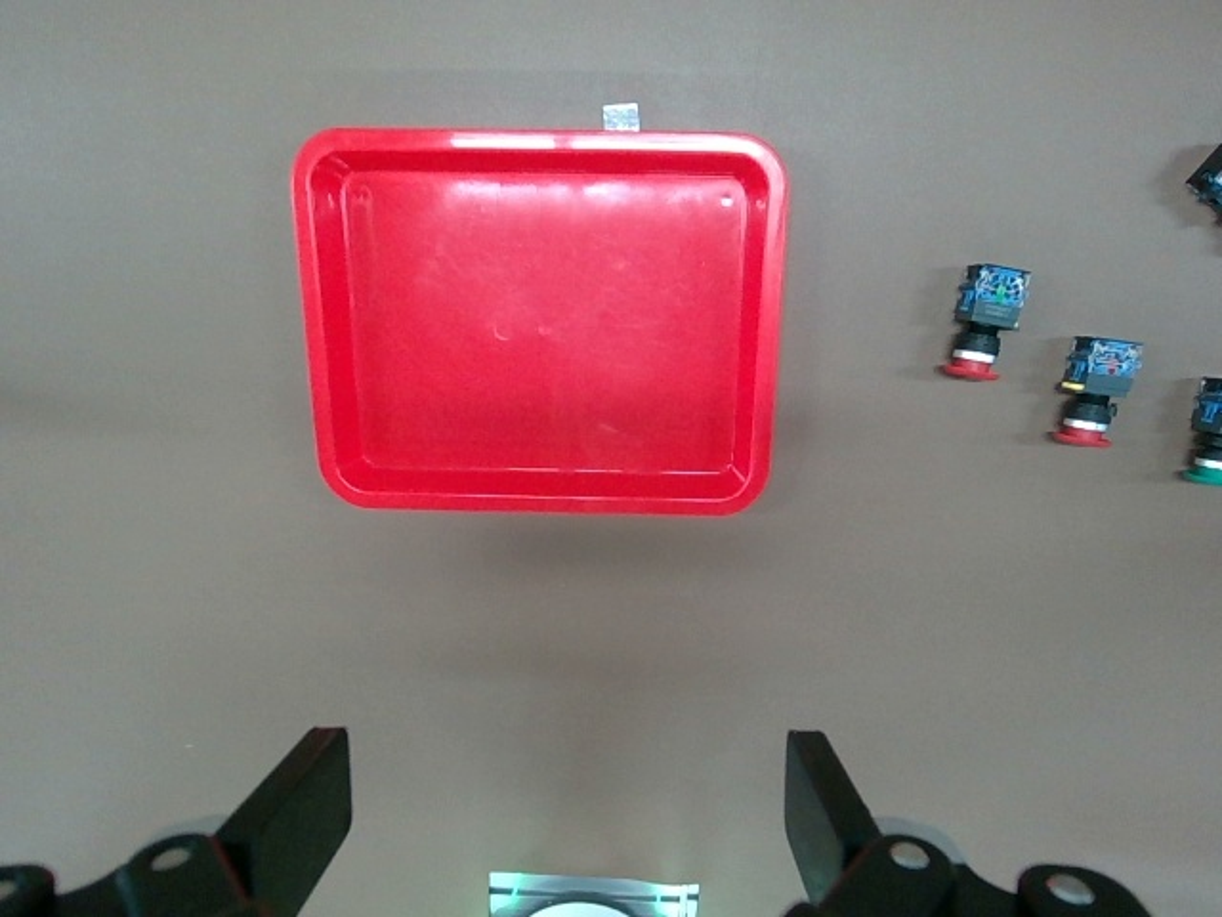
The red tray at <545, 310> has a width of 32.7 cm.
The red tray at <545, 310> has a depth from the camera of 53.6 cm.
